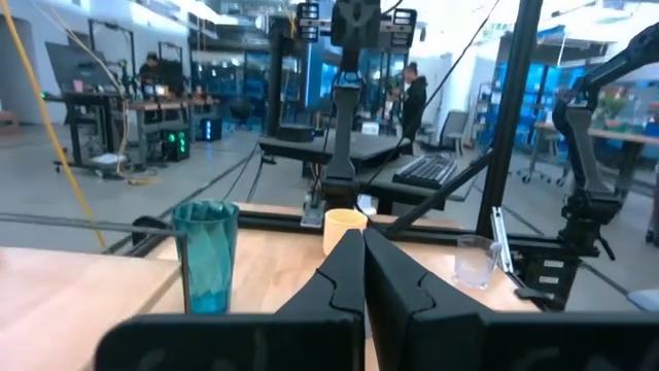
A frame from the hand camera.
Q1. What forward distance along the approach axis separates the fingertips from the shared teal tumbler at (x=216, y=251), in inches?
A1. Roughly 11.6 in.

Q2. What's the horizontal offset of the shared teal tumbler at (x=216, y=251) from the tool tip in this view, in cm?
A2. 16.7 cm to the left.

